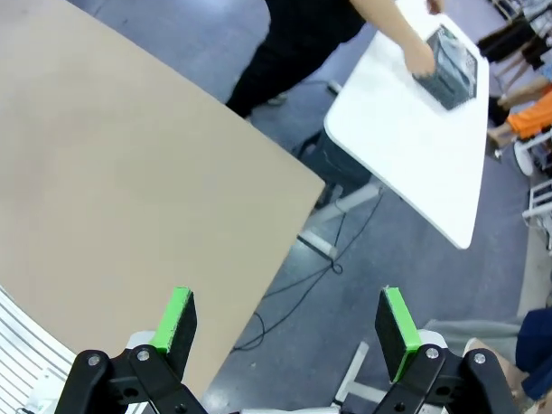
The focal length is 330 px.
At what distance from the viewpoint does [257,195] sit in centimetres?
69.0

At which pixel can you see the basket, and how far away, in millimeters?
(453, 66), 972 millimeters

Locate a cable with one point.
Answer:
(294, 284)

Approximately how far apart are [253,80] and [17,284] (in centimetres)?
105.5

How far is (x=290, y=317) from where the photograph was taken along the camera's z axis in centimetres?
156.8

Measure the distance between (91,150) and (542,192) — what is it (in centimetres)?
416.6

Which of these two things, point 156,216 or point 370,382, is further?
point 370,382

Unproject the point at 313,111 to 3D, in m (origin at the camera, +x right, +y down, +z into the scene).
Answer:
(0.228, -0.587, 1.956)

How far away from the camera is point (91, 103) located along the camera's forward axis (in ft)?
1.979

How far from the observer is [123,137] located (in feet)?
2.012

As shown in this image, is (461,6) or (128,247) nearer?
(128,247)

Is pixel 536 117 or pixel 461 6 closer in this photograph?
pixel 536 117

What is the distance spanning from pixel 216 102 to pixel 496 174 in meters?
2.969

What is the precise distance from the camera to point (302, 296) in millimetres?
1620

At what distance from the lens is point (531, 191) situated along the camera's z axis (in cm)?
289.5

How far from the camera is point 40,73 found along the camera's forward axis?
1.864 feet

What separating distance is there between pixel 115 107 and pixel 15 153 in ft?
0.793

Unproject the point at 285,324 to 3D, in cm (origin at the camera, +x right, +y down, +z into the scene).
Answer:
(4.9, 57.7, 155.0)

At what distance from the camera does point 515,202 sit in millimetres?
2674
